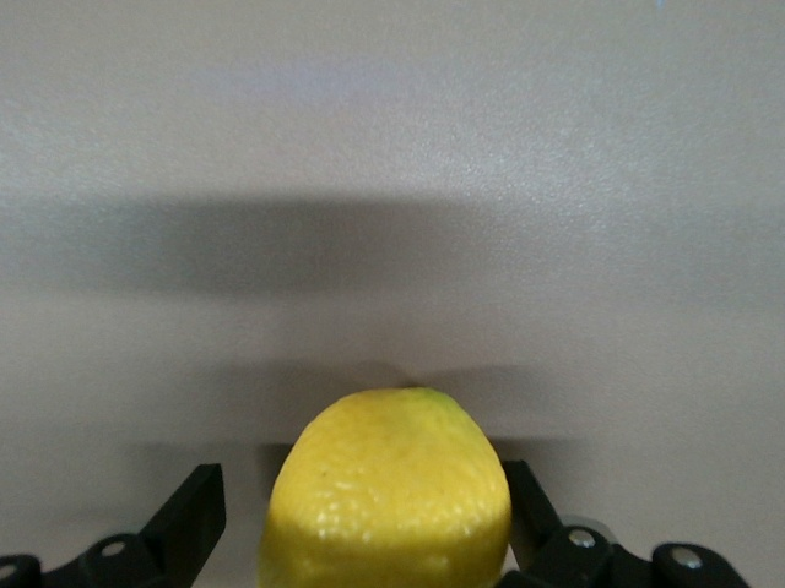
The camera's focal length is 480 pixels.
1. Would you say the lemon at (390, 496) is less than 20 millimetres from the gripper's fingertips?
No.
